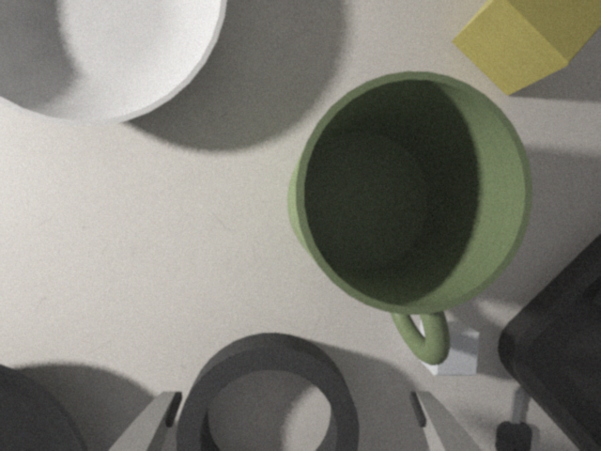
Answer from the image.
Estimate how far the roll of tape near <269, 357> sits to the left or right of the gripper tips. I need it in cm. Left 1.5 centimeters.
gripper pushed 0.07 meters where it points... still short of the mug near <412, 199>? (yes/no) Yes.
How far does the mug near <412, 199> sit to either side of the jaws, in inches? Right 2.8 inches.
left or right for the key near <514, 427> Right.
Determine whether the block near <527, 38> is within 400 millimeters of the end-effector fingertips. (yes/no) Yes.
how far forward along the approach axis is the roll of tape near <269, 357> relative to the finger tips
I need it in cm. Around 4.4 centimeters.
